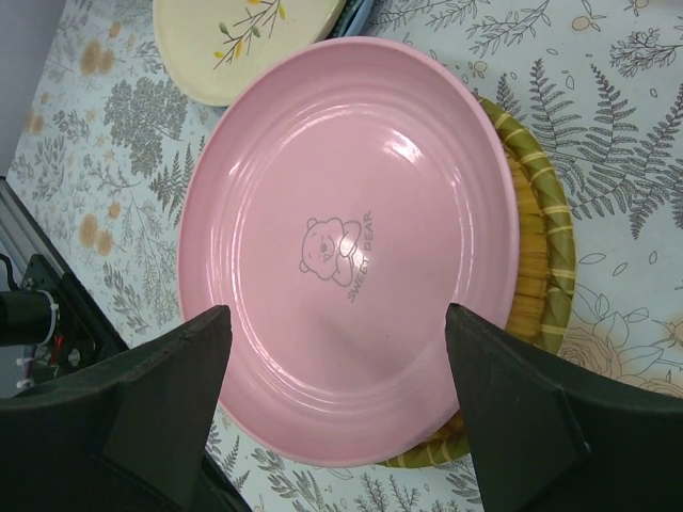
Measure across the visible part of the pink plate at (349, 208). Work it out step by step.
Actual size ≈ 19.0 cm
Opposite edges: (246, 430), (446, 70)
Size in the image = √((446 - 246)² + (430 - 70)²) = 412 px
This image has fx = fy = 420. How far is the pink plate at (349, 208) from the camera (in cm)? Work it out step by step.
Distance = focal length · actual size / size in the image = 420 · 19.0 / 412 = 19.4 cm
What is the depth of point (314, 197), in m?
0.223
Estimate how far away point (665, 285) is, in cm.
20.2
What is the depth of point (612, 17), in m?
0.223
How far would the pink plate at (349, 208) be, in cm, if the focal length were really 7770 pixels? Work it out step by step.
Distance = focal length · actual size / size in the image = 7770 · 19.0 / 412 = 358.3 cm
